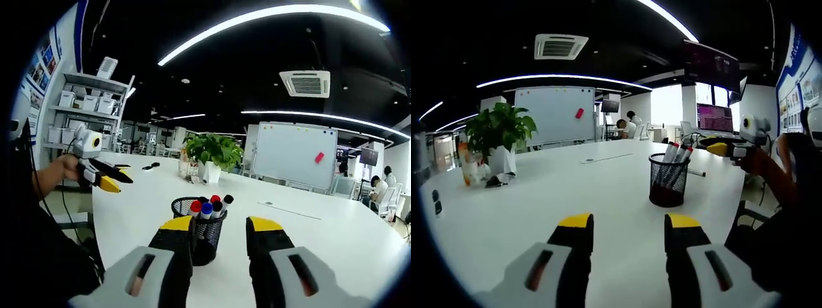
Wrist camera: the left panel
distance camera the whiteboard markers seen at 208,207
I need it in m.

about 0.159 meters

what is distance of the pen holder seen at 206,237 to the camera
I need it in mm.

about 168 millimeters

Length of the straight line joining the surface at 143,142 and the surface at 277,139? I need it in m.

about 5.842 meters

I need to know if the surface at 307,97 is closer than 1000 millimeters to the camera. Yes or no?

no

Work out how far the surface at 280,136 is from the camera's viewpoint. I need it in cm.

about 131.8 centimeters

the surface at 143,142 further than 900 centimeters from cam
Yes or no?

no

